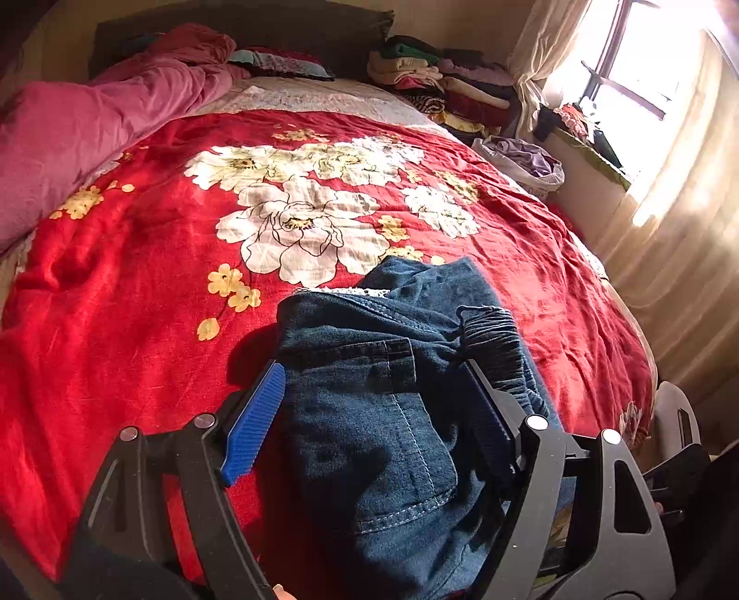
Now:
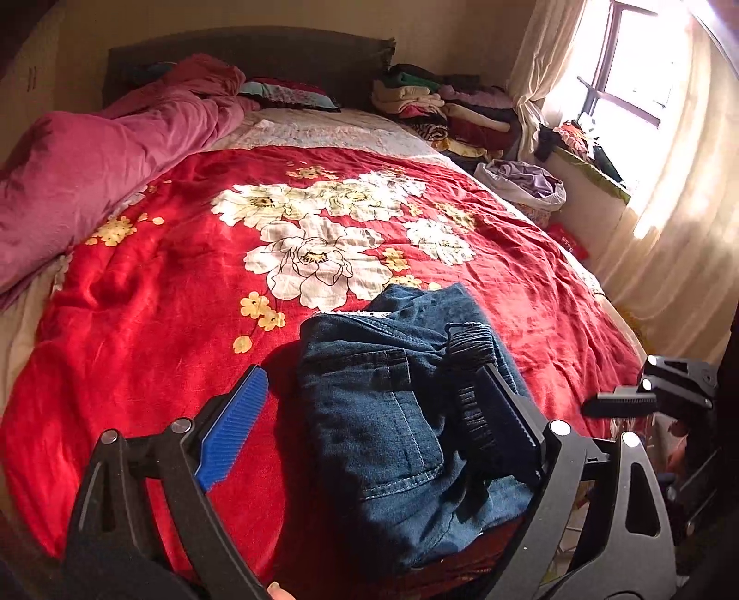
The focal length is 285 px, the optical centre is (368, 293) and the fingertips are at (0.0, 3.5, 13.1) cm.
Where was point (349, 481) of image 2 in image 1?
[341, 510]
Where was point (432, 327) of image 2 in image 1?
[438, 309]
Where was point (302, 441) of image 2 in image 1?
[280, 453]
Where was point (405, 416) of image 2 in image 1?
[410, 426]
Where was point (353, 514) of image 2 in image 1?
[346, 552]
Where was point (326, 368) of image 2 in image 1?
[308, 362]
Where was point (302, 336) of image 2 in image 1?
[279, 319]
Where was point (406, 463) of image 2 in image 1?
[412, 489]
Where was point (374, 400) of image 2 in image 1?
[370, 405]
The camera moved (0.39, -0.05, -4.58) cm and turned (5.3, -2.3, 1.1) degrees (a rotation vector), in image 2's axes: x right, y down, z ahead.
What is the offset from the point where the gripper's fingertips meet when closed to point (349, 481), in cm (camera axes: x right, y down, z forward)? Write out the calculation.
Match in image 1: (341, 510)
Lens distortion: too large to triangulate
Estimated depth: about 13.6 cm
Right of the camera: about -1.1 cm
Down from the camera: about 10.6 cm
Offset = (right, down, depth) - fingertips = (-1.1, 10.6, 13.6) - (0.0, 3.5, 13.1) = (-1.1, 7.1, 0.5) cm
Between the fingers? no
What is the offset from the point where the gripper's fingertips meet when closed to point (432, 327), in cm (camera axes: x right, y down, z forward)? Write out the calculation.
Match in image 1: (438, 309)
Lens distortion: small
Without the rotation = (438, 309) rotated by (-5.3, 2.3, -1.1) degrees = (452, 334)
Parallax in x = 452 - 432 = 20 px
Pixels from centre = 452 - 368 = 84 px
Depth = (focal length * move right - pixels from centre * move ahead) / parallax = (285 * 0.39 - 84 * (-4.58)) / 20 = (111.15 - (-384.72)) / 20 = 495.87 / 20 = 24.8 cm
Right of the camera = (x - centre x) * depth / focal length = (432 - 368) * 24.8 / 285 = 5.6 cm
Down from the camera = (y - centre y) * depth / focal length = (327 - 293) * 24.8 / 285 = 3.0 cm
Offset = (right, down, depth) - fingertips = (5.6, 3.0, 24.8) - (0.0, 3.5, 13.1) = (5.6, -0.5, 11.7) cm
Between the fingers? no
